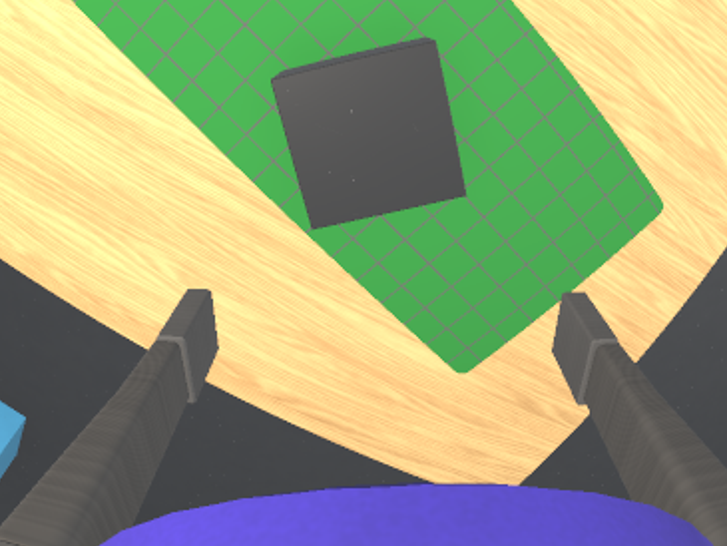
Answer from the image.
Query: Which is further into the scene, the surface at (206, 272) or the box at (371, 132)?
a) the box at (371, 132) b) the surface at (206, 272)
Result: b
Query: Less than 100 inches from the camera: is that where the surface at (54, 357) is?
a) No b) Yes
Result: b
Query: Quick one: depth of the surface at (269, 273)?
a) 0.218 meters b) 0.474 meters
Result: b
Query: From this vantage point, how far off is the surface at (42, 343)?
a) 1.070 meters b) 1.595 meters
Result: b
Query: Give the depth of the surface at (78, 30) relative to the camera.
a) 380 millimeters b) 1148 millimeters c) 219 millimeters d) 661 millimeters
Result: a
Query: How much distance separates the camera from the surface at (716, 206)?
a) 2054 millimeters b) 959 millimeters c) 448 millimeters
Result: c
